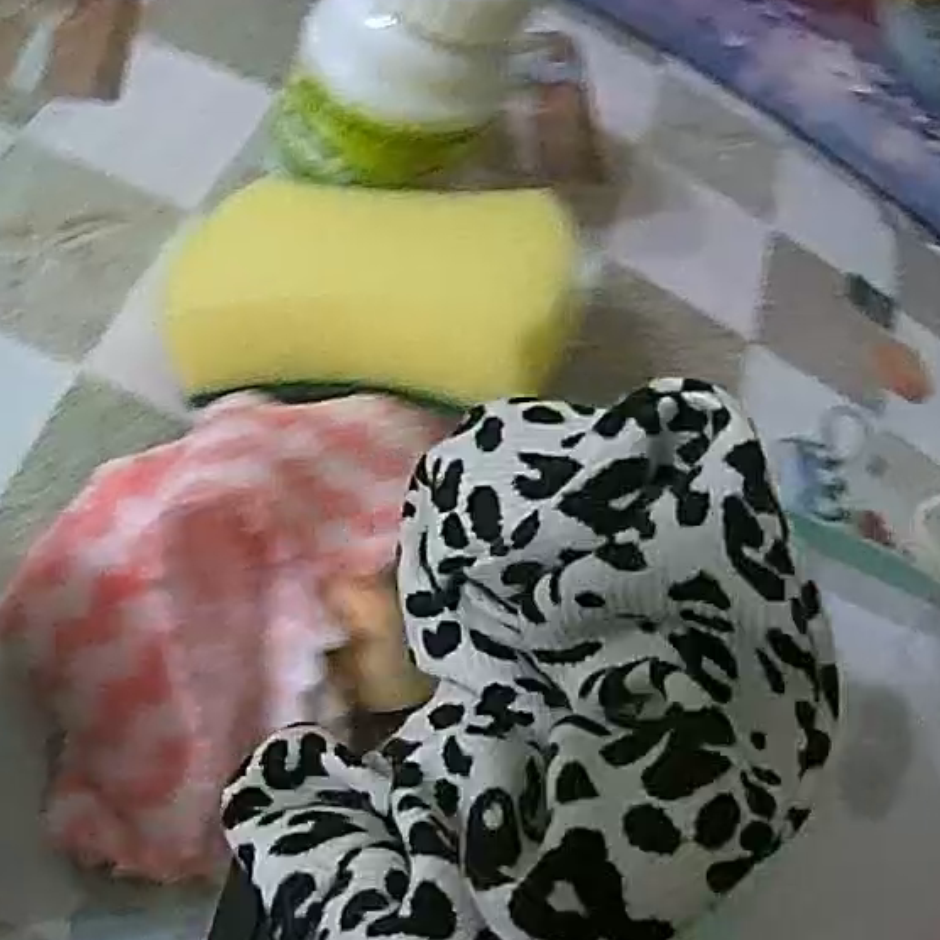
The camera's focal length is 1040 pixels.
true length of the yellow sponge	4 inches.
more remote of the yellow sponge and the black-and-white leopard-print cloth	The yellow sponge.
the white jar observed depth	10 inches.
